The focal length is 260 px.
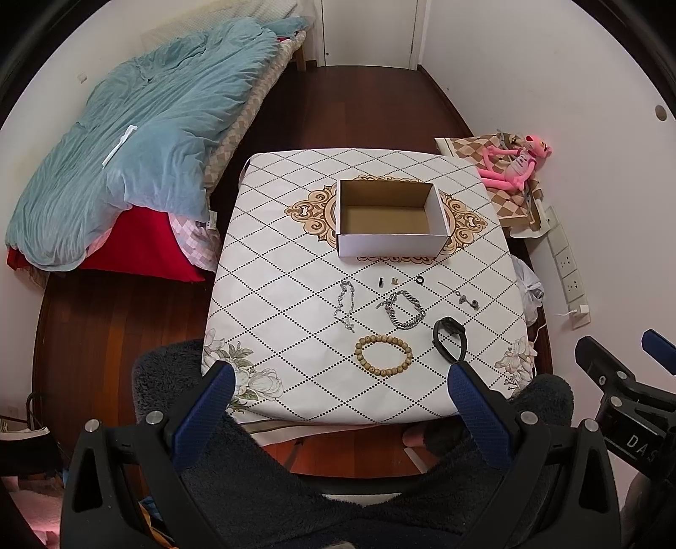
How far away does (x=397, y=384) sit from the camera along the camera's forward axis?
13.72 inches

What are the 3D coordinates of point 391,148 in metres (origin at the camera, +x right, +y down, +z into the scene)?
(0.269, -0.721, 1.200)

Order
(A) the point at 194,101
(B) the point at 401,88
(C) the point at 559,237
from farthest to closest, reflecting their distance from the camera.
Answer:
(B) the point at 401,88, (C) the point at 559,237, (A) the point at 194,101

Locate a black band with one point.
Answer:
(451, 340)

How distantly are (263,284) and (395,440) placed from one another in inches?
25.64

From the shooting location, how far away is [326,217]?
462 millimetres

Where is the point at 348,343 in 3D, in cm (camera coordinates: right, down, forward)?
(1.3, 8.3, 37.4)

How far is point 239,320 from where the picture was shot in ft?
1.29

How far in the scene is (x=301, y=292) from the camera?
0.41 meters

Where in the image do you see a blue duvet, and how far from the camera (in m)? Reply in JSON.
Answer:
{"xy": [139, 139], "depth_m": 0.395}

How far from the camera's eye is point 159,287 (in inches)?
36.37

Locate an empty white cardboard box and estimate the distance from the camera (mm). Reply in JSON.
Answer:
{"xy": [391, 219], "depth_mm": 453}

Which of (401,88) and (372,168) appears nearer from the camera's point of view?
(372,168)

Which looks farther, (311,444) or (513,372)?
(311,444)

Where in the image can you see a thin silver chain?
[345, 302]

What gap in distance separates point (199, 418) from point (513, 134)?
4.040 ft

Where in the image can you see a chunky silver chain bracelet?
(404, 310)

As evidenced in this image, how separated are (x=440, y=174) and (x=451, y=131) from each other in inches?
45.12

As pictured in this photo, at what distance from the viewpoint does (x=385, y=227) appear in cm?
44.6

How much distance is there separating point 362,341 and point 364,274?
0.11 meters

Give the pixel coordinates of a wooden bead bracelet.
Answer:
(383,354)

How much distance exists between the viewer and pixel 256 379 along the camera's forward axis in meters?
0.36

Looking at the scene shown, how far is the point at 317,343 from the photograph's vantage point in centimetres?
37.6
